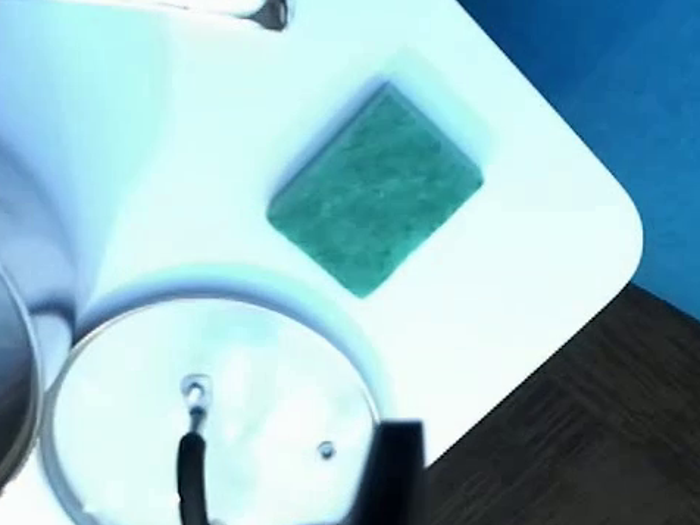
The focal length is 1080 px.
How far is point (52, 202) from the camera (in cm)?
48.7
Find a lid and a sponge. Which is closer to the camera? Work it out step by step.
Lid: pixel (203, 366), depth ≈ 52.6 cm
Sponge: pixel (387, 178), depth ≈ 47.7 cm
Compare the depths: 47.7 < 52.6
Closer to the camera: sponge
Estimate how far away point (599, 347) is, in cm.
122.2
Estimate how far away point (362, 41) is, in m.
0.472
